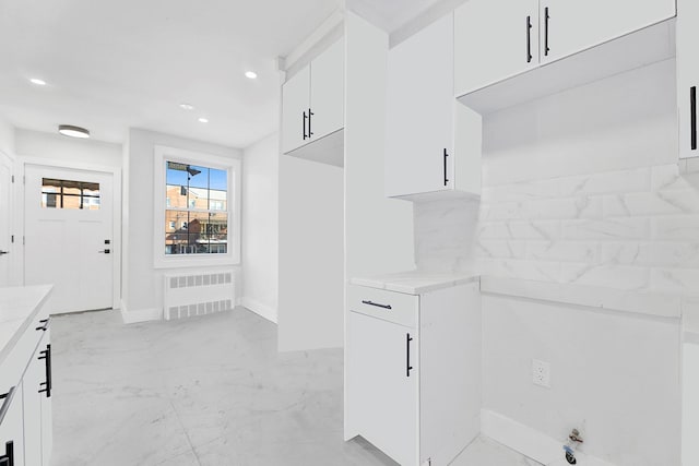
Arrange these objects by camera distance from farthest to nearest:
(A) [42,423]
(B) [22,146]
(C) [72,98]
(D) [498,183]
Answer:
(B) [22,146]
(C) [72,98]
(D) [498,183]
(A) [42,423]

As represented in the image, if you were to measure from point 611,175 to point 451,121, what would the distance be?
0.74 metres

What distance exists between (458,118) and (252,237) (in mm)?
3758

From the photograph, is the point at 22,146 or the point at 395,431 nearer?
the point at 395,431

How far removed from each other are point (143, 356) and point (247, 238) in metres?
2.27

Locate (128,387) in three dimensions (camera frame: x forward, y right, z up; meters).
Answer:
(2.26, -1.59, -1.12)

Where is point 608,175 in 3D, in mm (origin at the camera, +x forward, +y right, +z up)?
(1389, 1149, 256)

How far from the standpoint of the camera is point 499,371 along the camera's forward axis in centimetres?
171

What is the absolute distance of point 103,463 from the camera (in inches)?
59.6

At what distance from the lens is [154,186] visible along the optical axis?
14.0ft

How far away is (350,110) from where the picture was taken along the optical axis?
5.85 feet

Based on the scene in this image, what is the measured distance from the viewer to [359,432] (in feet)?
5.28

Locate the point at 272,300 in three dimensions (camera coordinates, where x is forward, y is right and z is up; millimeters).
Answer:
(4180, -1026, -903)

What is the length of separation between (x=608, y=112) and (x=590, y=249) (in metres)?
0.61

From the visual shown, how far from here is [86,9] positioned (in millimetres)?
2059

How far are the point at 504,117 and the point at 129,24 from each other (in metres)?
2.58

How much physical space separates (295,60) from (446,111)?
1577 millimetres

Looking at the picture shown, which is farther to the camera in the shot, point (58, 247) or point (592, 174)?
point (58, 247)

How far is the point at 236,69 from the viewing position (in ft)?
9.15

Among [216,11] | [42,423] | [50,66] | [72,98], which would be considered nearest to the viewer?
[42,423]

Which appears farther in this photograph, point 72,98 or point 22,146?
point 22,146

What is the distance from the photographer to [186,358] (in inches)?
112

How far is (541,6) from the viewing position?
51.0 inches
